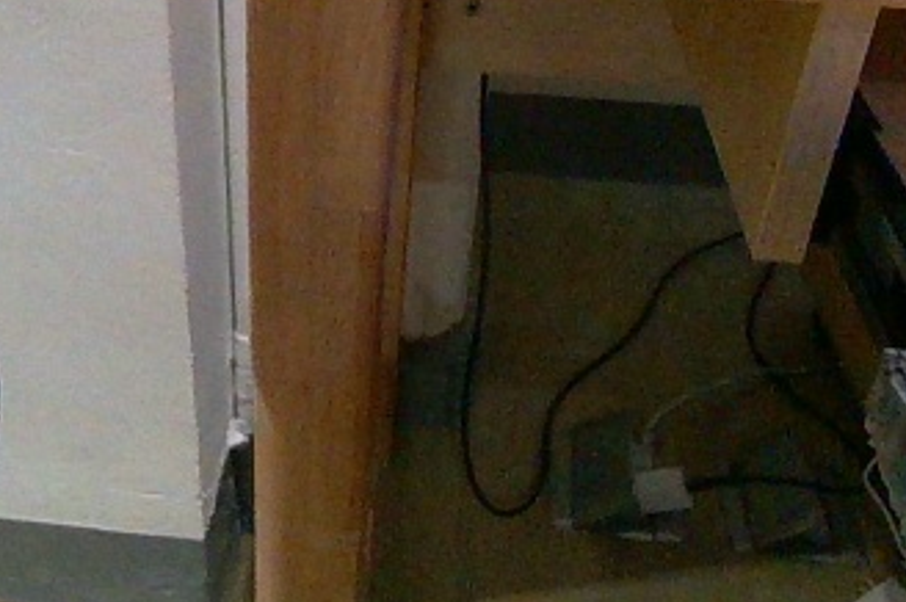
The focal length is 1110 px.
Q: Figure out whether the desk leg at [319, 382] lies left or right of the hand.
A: left
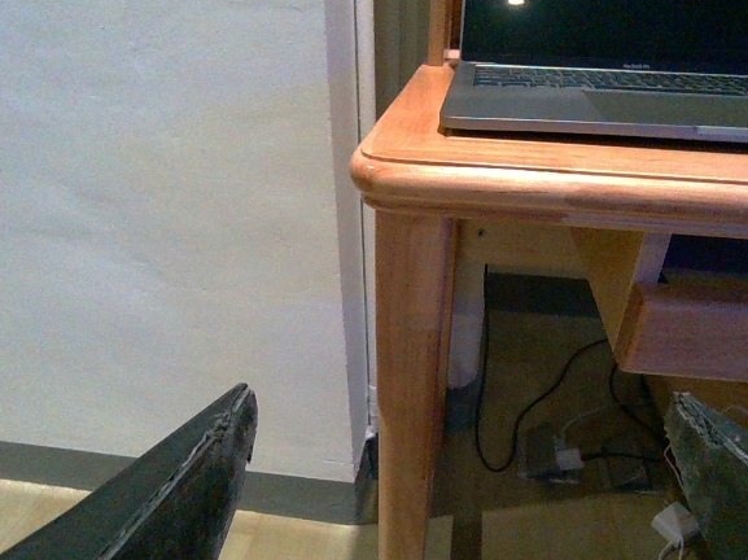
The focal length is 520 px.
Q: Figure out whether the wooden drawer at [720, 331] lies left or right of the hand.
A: right
